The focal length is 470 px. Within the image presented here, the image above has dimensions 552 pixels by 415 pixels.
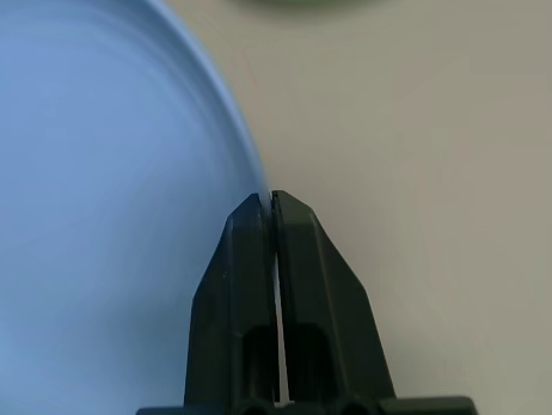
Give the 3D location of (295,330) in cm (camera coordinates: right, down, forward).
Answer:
(0.3, 2.2, 8.6)

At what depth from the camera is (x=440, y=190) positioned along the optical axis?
0.195 meters

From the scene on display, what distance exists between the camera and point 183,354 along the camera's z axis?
0.493 feet

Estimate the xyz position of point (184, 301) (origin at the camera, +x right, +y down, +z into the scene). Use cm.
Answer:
(-2.9, 3.0, 15.0)

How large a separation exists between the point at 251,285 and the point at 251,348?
0.013 meters

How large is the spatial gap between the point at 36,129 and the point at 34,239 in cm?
4.1

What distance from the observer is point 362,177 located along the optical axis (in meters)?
0.209

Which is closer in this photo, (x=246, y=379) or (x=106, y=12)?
(x=246, y=379)

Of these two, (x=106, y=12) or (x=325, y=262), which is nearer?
(x=325, y=262)

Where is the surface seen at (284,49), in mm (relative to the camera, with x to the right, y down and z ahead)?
(5, -82, 241)

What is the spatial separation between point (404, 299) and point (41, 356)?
0.461 ft

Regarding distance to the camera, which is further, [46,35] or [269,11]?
[269,11]

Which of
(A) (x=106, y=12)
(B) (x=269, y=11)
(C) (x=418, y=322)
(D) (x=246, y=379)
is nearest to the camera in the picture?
(D) (x=246, y=379)

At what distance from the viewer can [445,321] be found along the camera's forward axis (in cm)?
18.3

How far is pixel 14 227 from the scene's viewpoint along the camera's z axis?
17.1 centimetres

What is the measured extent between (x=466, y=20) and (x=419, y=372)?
5.81 inches

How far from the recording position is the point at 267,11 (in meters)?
0.251

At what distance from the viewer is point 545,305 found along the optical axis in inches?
6.79

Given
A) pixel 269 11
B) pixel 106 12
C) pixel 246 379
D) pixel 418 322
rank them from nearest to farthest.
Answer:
pixel 246 379 < pixel 106 12 < pixel 418 322 < pixel 269 11

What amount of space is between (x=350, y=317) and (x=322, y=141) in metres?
0.143

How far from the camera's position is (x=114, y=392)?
0.160 metres

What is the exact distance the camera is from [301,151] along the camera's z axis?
8.79 inches

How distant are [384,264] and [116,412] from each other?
0.115m
